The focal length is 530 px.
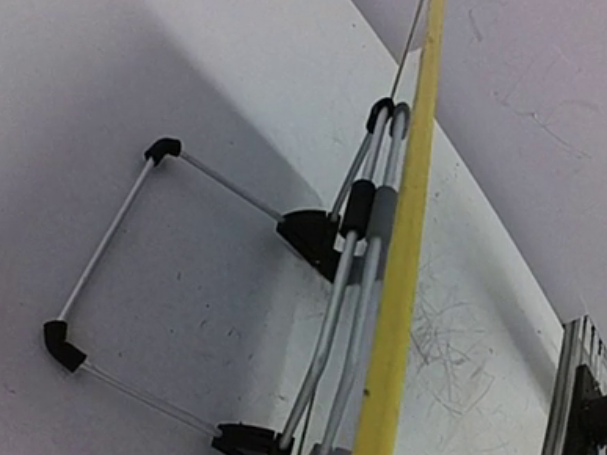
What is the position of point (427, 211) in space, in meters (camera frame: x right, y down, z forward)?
(0.129, -0.018, 0.549)

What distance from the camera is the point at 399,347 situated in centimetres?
8.3

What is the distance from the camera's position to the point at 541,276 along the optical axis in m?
0.715

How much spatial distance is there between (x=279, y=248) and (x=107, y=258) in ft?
0.427

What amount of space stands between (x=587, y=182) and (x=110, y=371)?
0.629m

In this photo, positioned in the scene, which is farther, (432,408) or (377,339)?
(432,408)

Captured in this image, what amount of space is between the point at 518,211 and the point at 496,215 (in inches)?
1.61

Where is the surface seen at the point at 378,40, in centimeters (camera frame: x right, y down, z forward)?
(9.6, -24.9, 67.4)

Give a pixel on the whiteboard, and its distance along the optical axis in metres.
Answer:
[392,333], 0.085 metres

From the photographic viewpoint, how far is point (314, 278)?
0.379 metres

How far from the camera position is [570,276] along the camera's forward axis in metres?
0.695

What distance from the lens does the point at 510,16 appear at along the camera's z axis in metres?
0.615

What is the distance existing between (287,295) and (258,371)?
0.062m

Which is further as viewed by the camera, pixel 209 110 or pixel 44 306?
pixel 209 110

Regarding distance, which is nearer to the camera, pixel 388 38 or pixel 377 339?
pixel 377 339

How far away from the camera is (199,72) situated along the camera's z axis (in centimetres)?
39.2

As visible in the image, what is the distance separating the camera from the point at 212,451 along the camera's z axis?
10.29 inches

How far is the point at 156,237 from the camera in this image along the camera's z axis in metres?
0.301
